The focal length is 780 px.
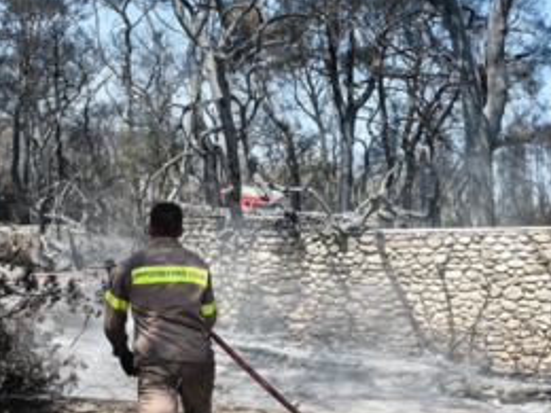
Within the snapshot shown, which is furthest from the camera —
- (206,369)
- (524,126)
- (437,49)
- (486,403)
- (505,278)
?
(524,126)

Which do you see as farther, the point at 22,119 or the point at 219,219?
the point at 22,119

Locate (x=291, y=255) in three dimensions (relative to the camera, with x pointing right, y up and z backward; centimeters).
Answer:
(29, -87, -1417)

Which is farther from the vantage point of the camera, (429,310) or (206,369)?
(429,310)

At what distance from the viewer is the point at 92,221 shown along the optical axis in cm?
2351

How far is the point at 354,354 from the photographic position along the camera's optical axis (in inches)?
504

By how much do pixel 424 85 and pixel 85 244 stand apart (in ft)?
34.8

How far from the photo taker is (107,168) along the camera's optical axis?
92.8 feet

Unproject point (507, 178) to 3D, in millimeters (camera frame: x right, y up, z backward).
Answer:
(10932, 1322, -36800)

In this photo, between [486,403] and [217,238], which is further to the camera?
[217,238]

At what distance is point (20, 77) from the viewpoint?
25.5 m

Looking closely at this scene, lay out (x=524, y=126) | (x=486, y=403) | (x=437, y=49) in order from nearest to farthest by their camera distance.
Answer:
(x=486, y=403) → (x=437, y=49) → (x=524, y=126)

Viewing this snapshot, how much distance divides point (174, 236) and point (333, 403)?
5.28 m

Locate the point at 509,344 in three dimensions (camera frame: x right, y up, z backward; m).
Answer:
(3.58, -2.09, -12.10)

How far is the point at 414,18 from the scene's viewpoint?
21.3m

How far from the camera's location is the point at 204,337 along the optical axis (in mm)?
4215

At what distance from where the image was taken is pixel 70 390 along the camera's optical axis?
717cm

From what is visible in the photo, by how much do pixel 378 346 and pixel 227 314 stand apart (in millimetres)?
3025

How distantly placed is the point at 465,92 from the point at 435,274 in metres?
4.99

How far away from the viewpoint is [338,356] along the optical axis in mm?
12497

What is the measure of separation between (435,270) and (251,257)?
11.7 feet

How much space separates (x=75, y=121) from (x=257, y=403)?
2149 centimetres

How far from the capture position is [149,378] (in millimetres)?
4070
